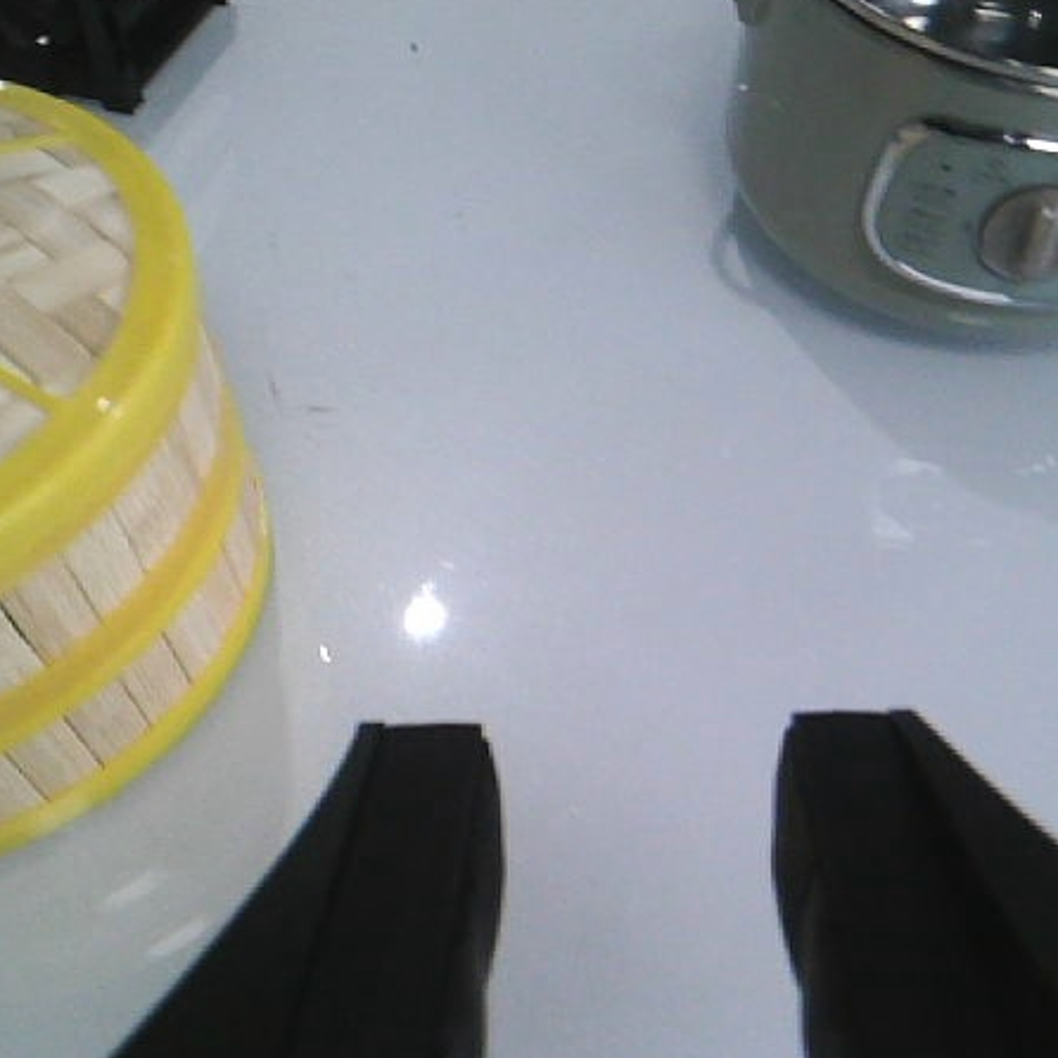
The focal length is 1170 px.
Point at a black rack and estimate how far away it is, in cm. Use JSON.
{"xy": [58, 34], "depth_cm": 57.8}
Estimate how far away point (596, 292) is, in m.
0.52
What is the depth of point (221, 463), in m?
0.37
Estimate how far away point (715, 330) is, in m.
0.51
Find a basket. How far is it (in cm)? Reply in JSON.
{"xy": [67, 549], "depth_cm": 30.0}
